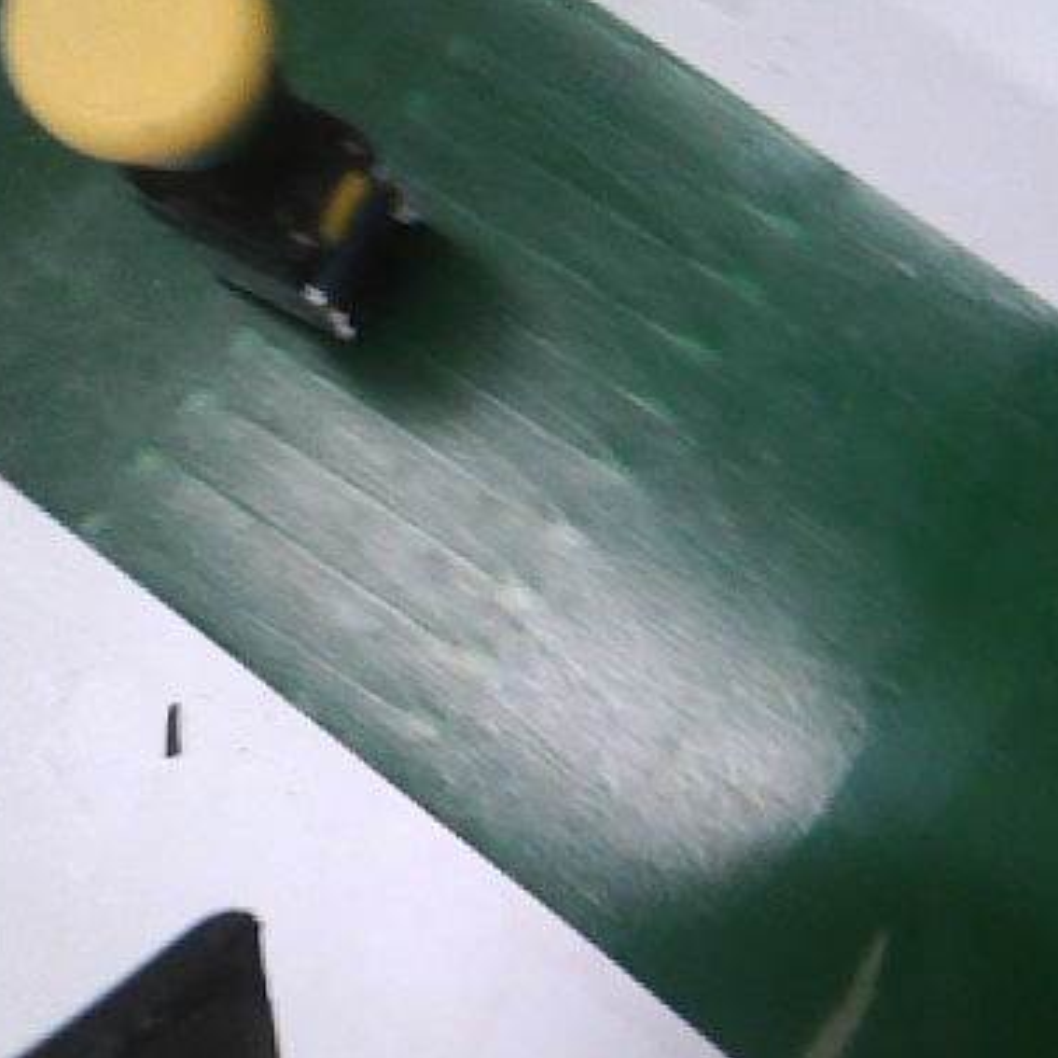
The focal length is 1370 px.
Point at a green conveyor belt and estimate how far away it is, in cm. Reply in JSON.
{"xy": [807, 605], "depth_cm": 25.5}
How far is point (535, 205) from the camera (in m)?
0.273
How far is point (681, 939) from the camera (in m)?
0.246
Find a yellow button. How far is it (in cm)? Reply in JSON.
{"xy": [141, 74], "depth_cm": 20.5}
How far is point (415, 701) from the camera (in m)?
0.256
